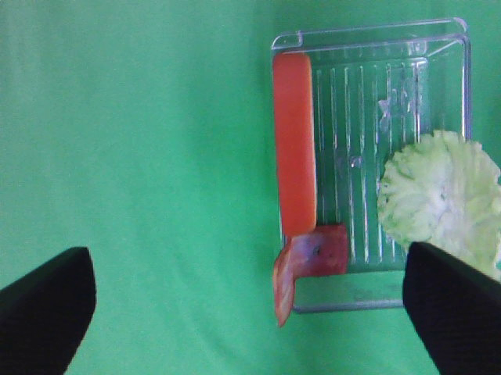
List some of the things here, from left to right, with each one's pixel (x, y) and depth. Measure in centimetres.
1. clear plastic tray: [376, 89], 30.9 cm
2. pale green lettuce: [442, 190], 29.5 cm

